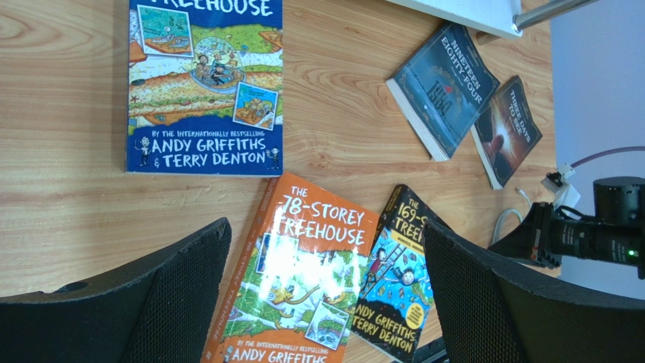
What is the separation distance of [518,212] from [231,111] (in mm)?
616

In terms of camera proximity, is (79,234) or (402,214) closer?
(79,234)

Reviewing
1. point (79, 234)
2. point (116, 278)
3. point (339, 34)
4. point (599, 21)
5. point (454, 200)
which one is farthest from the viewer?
point (599, 21)

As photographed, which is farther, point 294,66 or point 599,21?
point 599,21

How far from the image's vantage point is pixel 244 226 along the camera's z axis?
0.328m

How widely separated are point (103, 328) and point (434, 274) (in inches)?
4.32

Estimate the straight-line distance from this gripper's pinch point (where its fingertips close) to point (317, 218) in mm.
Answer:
198

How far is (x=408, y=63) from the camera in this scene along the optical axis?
0.453 metres

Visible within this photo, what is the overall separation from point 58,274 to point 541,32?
3.163 ft

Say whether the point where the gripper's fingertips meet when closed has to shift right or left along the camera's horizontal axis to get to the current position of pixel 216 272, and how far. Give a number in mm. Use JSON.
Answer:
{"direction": "left", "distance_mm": 43}

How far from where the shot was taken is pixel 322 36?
0.389 meters

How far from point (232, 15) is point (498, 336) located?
1.038 ft

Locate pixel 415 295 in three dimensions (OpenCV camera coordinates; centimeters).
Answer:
(11.8, 14.7, 43.4)

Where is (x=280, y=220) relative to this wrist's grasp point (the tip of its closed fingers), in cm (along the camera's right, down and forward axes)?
(-4.5, 1.6, 17.5)

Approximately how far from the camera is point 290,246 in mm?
328

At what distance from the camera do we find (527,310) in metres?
0.070

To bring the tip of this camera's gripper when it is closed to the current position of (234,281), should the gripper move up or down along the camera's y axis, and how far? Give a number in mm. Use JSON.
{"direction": "down", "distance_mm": 73}

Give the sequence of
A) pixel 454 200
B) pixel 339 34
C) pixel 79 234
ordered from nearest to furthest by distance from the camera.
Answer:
pixel 79 234
pixel 339 34
pixel 454 200

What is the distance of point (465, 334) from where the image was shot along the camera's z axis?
4.00 inches

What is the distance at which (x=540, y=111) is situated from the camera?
736mm

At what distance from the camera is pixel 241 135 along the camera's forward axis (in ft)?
0.982

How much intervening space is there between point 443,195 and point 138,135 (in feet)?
1.413

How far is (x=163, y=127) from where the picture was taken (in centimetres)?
26.3

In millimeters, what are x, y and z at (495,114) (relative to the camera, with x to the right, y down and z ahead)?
(312, -130, 602)

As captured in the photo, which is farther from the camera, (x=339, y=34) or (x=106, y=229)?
(x=339, y=34)

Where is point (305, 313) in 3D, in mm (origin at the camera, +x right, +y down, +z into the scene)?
(-22, 131, 330)

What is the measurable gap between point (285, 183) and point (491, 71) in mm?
504
